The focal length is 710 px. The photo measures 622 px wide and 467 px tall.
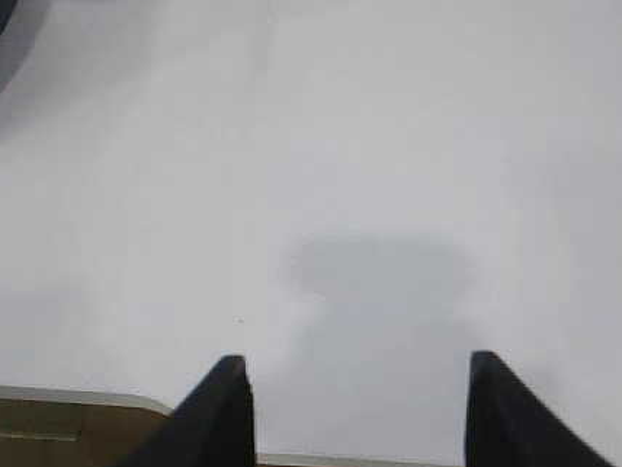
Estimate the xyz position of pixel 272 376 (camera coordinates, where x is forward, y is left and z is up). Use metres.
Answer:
(0.357, 0.019, -0.071)

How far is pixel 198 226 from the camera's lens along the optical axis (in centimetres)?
41.5

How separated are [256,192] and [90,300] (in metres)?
0.112

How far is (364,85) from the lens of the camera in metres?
0.491

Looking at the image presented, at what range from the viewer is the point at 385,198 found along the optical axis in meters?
0.428

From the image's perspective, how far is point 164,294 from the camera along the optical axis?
0.386m

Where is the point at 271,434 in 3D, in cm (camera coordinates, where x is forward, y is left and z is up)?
(33.9, 1.9, -9.5)

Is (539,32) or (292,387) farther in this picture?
(539,32)

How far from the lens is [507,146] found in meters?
0.456

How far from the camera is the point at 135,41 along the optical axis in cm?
51.1

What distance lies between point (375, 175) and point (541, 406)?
1.154ft

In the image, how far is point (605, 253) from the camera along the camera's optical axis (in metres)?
0.404

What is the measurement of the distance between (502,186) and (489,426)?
35.6 centimetres

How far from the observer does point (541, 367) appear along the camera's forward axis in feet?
1.181

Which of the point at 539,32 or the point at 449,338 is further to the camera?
the point at 539,32

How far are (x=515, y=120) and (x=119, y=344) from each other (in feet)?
0.941

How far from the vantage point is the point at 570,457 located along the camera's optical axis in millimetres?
82

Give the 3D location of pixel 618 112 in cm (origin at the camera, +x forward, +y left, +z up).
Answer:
(47.7, -20.9, 8.2)

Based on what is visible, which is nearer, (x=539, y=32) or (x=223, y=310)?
(x=223, y=310)

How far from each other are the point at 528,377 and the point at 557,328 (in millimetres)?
36

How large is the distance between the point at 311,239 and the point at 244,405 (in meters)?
0.303
